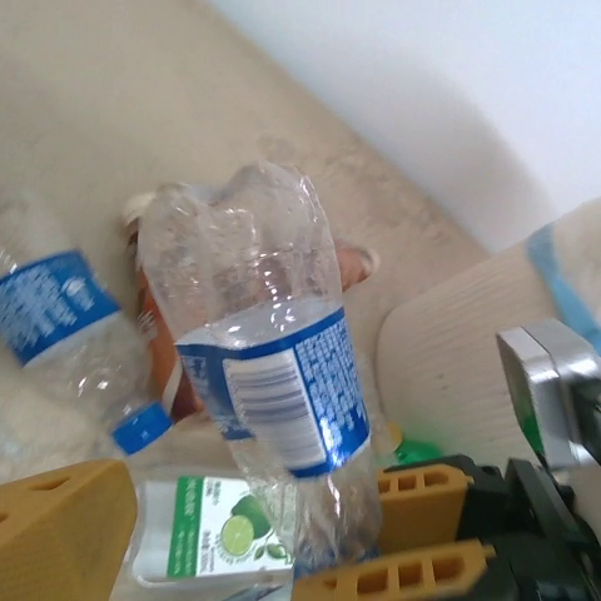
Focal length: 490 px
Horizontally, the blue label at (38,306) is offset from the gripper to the left.
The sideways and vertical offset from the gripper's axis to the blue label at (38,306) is 6.6 inches to the left and 1.5 inches down.
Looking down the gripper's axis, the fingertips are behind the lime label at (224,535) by 4.9 inches.
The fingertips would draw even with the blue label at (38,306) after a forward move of 5.7 inches.
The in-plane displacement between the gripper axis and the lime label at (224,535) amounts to 3.4 inches to the left and 7.1 inches down.
